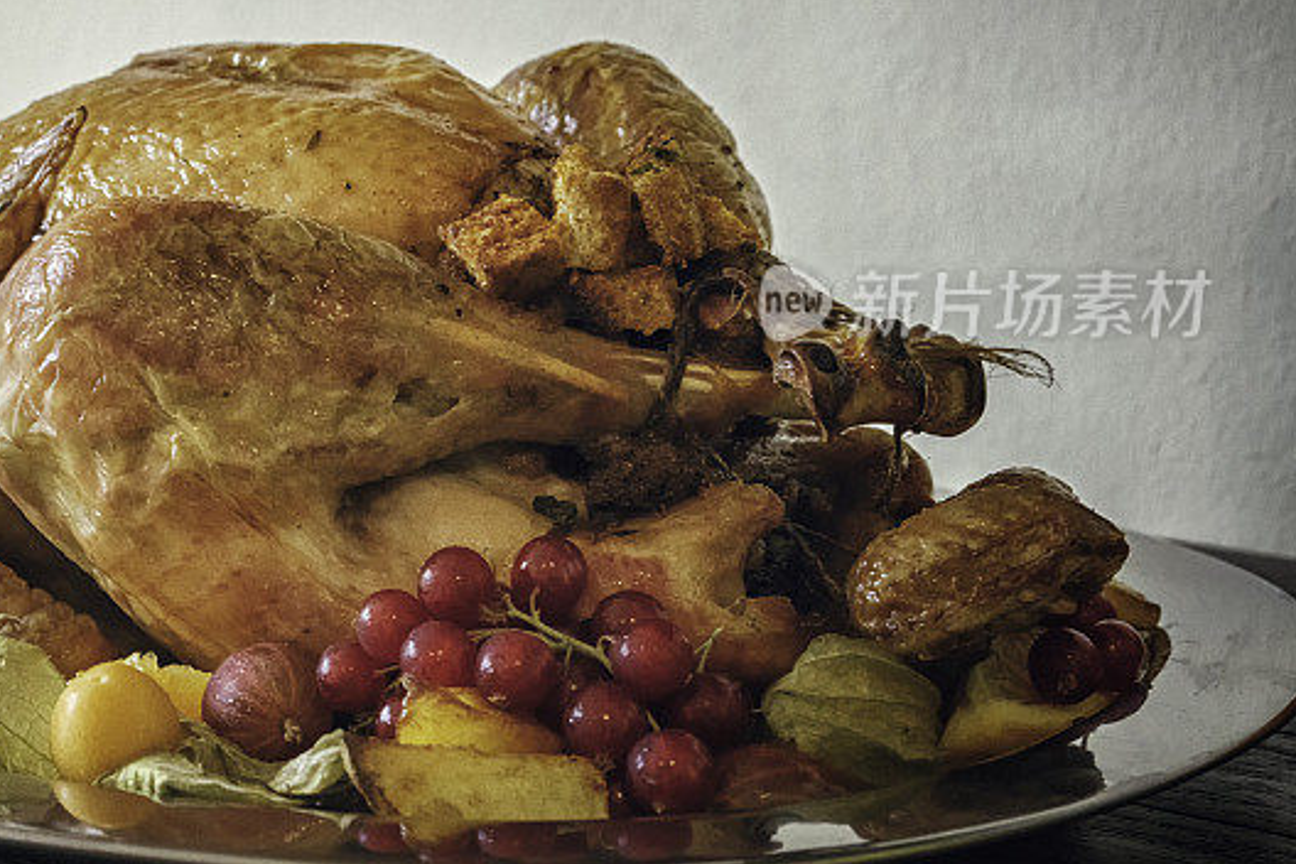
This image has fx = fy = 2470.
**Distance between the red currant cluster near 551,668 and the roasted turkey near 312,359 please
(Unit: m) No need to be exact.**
about 0.12 m

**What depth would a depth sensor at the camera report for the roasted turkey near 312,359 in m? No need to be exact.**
about 0.71 m

